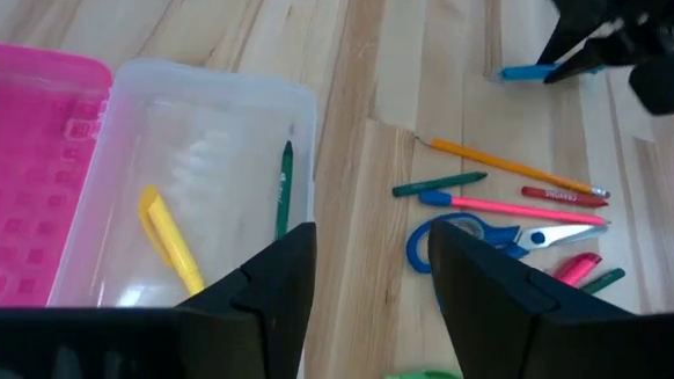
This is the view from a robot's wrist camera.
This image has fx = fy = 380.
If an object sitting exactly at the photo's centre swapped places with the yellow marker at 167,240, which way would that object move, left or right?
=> left
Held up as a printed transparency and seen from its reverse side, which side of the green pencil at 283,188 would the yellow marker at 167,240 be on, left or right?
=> right
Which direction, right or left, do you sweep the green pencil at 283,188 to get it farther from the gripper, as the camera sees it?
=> left
